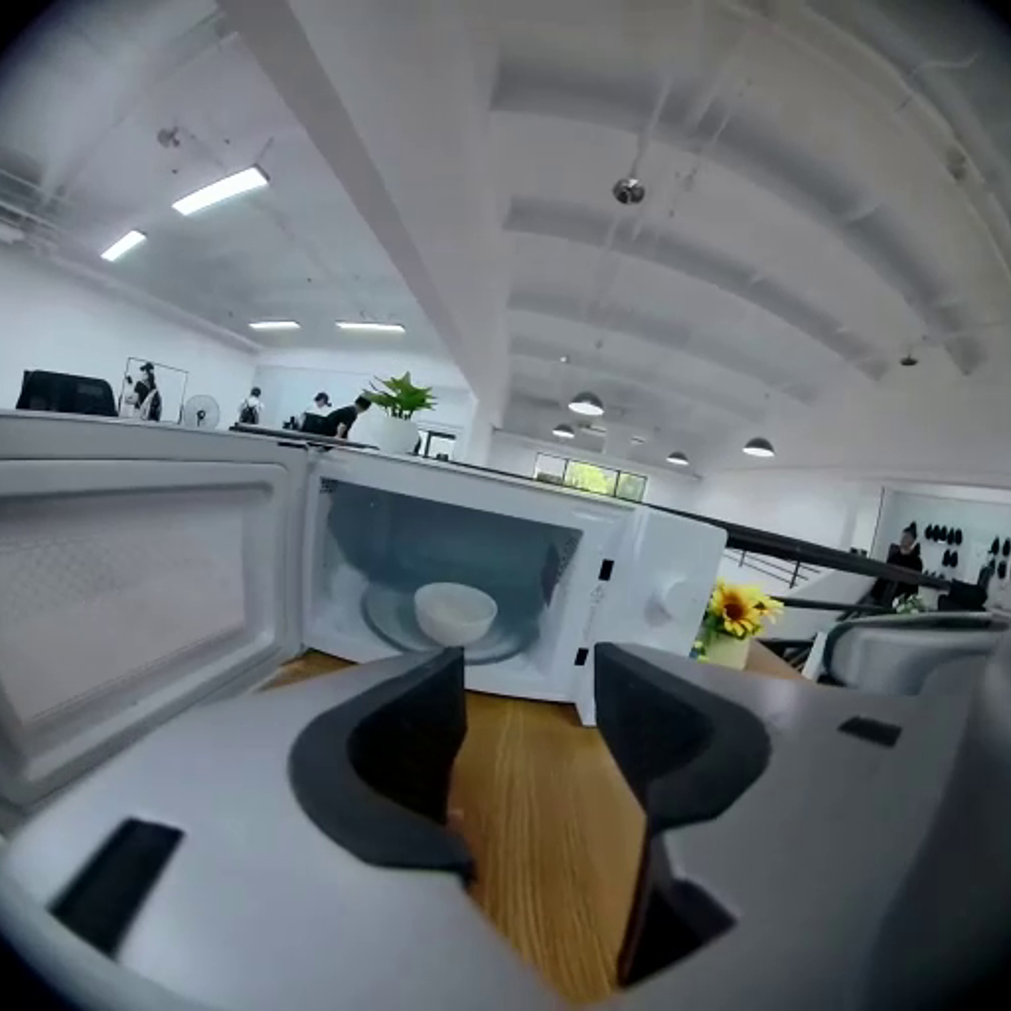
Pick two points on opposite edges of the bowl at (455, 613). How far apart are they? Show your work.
Actual span ≈ 9.5 cm
Edge pixels: (415, 615), (496, 615)
Span in pixels = 496 − 415 = 81 px
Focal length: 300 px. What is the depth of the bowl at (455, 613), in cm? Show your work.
Distance from the camera = focal length × actual span / span in pixels = 300 × 9.5 / 81 = 35.2 cm
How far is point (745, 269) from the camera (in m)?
2.235
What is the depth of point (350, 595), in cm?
37.2
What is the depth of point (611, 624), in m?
0.284
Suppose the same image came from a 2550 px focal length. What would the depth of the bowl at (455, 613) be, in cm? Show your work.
Distance from the camera = focal length × actual span / span in pixels = 2550 × 9.5 / 81 = 299.1 cm
